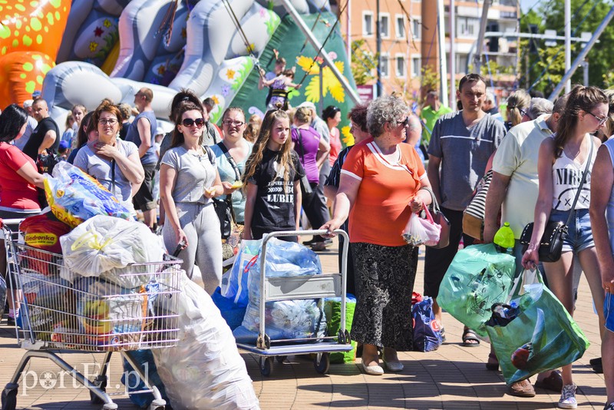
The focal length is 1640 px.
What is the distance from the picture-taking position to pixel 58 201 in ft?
30.0

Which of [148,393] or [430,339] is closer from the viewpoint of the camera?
[148,393]

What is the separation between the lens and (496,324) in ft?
33.7

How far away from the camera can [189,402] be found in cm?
932

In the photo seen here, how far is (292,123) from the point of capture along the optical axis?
2269 centimetres

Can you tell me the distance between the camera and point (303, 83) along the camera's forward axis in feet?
115

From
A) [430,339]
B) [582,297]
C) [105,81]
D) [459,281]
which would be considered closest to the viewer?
[459,281]

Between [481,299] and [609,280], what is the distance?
73.3 inches

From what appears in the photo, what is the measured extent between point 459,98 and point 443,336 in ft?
6.65

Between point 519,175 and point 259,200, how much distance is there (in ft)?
9.93

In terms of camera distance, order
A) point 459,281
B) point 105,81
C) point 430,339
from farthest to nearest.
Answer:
point 105,81 → point 430,339 → point 459,281

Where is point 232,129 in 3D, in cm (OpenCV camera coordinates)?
(-70, -71, 1539)

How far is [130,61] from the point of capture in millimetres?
37137

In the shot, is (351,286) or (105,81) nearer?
(351,286)

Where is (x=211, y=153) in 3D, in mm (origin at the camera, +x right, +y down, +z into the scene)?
(-737, -394, 12694)

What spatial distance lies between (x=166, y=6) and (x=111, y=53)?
480 cm

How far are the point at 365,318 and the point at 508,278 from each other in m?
1.47

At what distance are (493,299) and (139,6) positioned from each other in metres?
27.5

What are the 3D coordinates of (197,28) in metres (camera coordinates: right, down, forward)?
(-2.26, -3.66, 34.06)

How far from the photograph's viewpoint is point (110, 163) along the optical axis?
1275cm

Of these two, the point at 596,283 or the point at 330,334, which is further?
the point at 330,334

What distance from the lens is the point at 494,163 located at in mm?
11296

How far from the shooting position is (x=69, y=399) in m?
10.2
